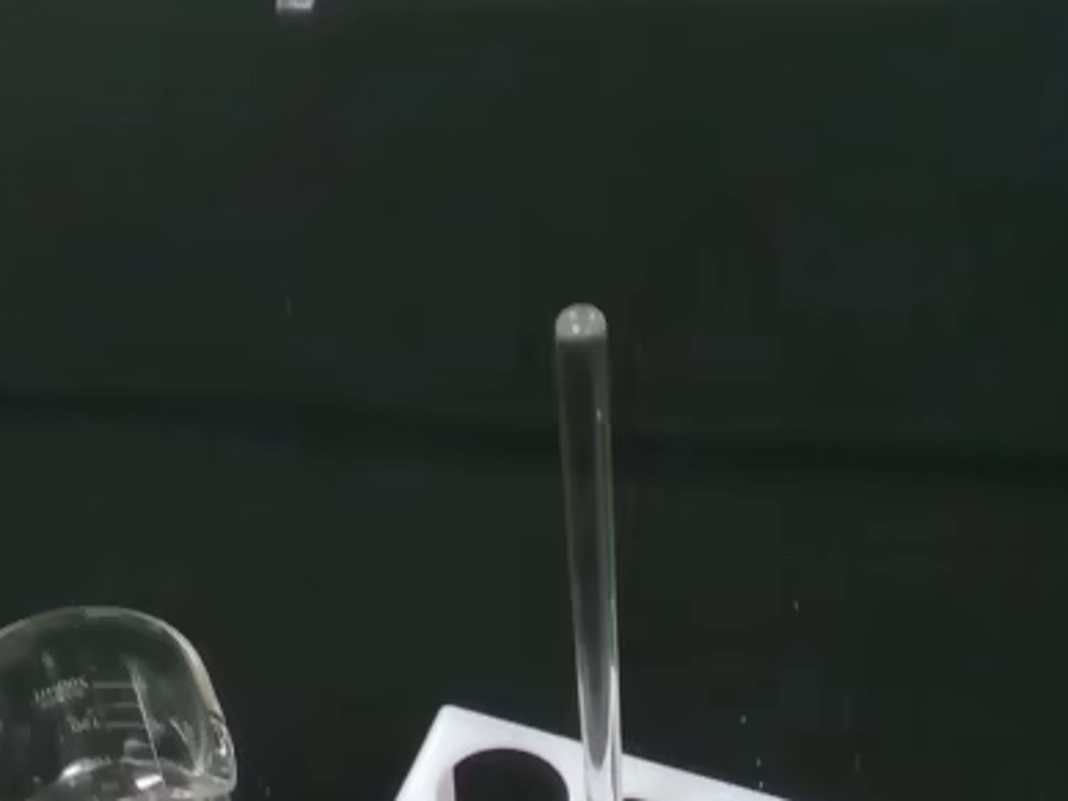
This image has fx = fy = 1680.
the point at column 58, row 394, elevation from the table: 0 mm
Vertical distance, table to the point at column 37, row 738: 60 mm
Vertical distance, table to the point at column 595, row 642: 171 mm
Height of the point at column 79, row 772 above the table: 40 mm
